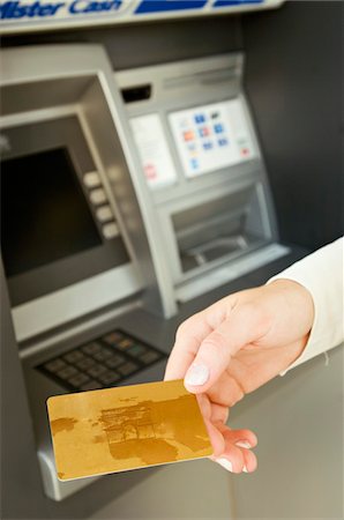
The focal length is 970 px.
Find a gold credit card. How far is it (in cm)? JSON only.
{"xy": [126, 429], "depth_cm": 56.3}
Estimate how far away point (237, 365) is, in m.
0.66
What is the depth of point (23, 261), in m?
0.76
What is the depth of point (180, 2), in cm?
77.4
